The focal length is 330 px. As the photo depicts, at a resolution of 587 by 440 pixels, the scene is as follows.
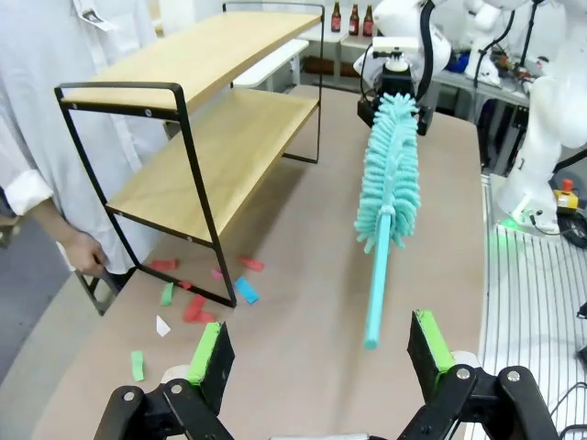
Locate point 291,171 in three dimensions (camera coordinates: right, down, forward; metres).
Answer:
(-0.016, -0.122, 0.743)

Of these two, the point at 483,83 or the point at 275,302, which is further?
the point at 483,83

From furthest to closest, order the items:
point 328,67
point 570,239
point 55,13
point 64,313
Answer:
1. point 328,67
2. point 64,313
3. point 570,239
4. point 55,13

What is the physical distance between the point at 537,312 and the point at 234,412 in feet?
2.29

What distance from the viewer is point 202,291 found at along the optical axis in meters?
0.52

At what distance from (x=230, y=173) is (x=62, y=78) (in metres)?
0.38

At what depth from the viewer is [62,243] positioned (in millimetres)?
610

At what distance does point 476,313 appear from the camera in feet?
1.63

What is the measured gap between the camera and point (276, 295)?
1.739ft

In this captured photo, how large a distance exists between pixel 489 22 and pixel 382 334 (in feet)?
5.76

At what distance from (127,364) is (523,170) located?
995mm

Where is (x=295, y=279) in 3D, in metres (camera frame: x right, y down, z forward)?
(-0.004, 0.088, 0.552)

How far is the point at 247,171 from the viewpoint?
48.6 centimetres

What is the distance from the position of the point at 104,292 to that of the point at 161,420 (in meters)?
1.61

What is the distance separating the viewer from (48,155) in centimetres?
50.4

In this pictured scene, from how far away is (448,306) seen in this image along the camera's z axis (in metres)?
0.51

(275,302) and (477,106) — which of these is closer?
(275,302)

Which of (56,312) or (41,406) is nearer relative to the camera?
(41,406)

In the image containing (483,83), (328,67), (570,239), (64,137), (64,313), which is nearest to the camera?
(64,137)

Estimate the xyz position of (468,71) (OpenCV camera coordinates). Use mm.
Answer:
(978, -894, 1607)

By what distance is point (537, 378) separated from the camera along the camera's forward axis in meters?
0.53

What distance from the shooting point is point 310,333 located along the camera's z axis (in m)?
0.48

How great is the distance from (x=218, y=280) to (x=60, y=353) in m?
1.28
